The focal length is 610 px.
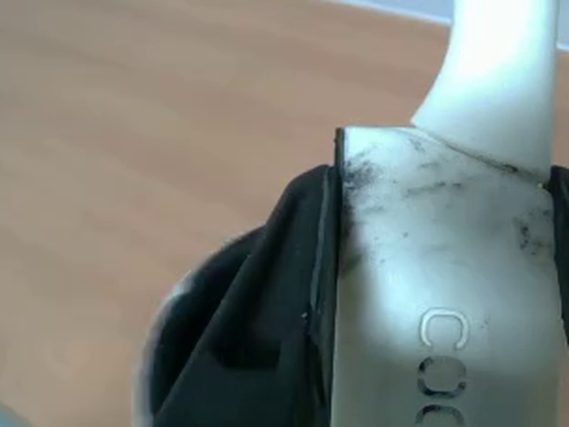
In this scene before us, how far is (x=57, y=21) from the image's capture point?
977mm

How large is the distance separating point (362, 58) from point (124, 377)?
0.43m

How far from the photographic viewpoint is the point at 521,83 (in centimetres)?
12.0

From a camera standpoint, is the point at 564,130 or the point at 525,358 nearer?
the point at 525,358

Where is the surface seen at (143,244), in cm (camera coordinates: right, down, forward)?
(-13.1, 2.9, 61.9)

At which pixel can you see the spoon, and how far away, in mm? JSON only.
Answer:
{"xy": [448, 334], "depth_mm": 111}

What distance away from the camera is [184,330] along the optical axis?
27.9cm

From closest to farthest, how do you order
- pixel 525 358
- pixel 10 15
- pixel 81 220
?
pixel 525 358
pixel 81 220
pixel 10 15

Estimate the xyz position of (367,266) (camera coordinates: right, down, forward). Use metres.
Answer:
(0.016, 0.010, 0.118)

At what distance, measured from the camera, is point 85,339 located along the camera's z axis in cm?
56.1

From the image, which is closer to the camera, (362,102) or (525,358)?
(525,358)

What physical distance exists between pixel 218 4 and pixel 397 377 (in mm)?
839

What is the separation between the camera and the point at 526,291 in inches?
4.37

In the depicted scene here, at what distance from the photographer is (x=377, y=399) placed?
0.11 m

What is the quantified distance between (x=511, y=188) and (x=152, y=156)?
2.036 ft

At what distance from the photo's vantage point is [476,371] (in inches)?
4.28

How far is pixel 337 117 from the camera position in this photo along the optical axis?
64.2 centimetres
